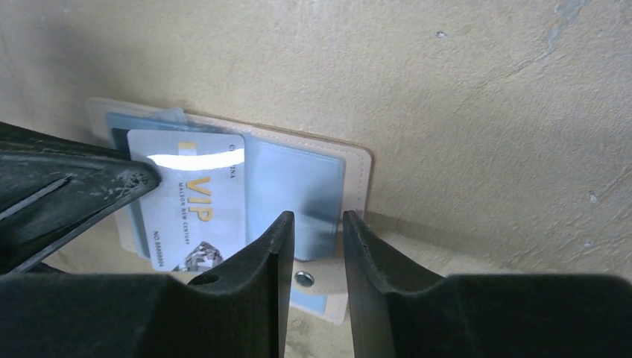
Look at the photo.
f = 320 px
Q: Please tell me the depth of the point at (434, 115) as seen from the camera. Give it in millimeters. A rough figure will do. Reply in plain English.
A: From where the picture was taken, the point at (434, 115) is about 121 mm away.
Q: Please compute the straight-line distance between the point at (315, 281) and the point at (545, 221). Give it in millimeters. A rough figure will do. Reply in plain English.
A: The distance from the point at (315, 281) to the point at (545, 221) is 114 mm.
Q: depth from camera for the point at (290, 327)
Give it in millimeters. A rough figure will do. Reply in plain English.
A: The distance from the camera to the point at (290, 327) is 209 mm.
Q: Length of the straight line joining the point at (290, 327) and the point at (264, 47)? Give it in millimeters. A rough figure will do. Reply in plain English.
A: The direct distance between the point at (290, 327) and the point at (264, 47) works out to 167 mm.
Q: Determine whether the point at (264, 47) or the point at (315, 281) is closer to the camera. Reply in plain English.
A: Looking at the point at (264, 47) and the point at (315, 281), what sits nearer the lens is the point at (264, 47).
Q: Of the two, the point at (168, 221) and the point at (545, 221), which one is farther back? Reply in plain English.
A: Out of the point at (168, 221) and the point at (545, 221), the one further from the camera is the point at (168, 221).
Q: Calculate the distance from the point at (168, 221) to the point at (434, 115). Give it in millimeters. A rough figure will do. Reply in plain English.
A: The point at (168, 221) and the point at (434, 115) sit about 143 mm from each other.
